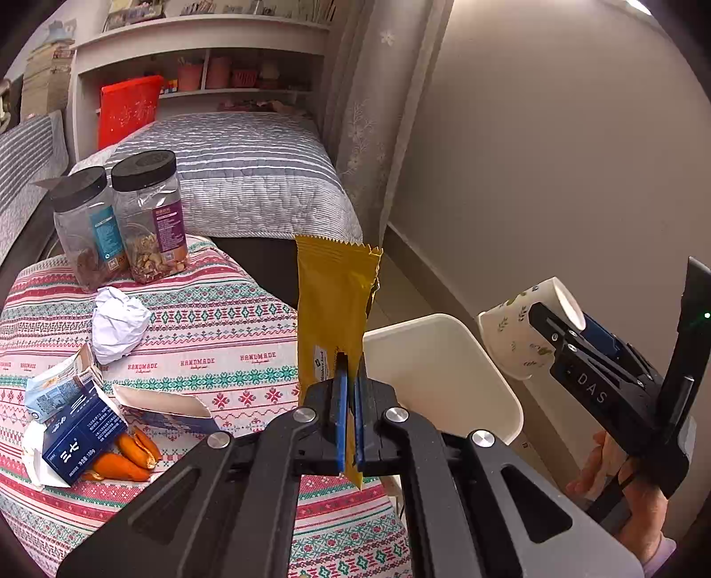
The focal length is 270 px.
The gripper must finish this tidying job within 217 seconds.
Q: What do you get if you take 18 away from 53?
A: 35
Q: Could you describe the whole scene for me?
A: A black gripper holds a yellow packet over a table with a patterned red, green and white cloth, where jars, crumpled paper and small boxes are lying. A second gripper on the right holds a patterned paper cup near a white bin. A bed with a striped cover and some shelves are in the background.
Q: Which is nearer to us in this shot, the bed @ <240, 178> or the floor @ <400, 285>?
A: bed
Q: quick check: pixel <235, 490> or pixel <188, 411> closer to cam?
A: pixel <235, 490>
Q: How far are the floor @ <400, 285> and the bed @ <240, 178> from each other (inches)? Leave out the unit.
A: 24.0
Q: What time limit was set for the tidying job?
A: The time limit is 217 seconds.
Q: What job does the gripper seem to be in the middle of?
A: Clearing items off a table, probably into a bin
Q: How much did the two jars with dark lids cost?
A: Can't tell from the photo
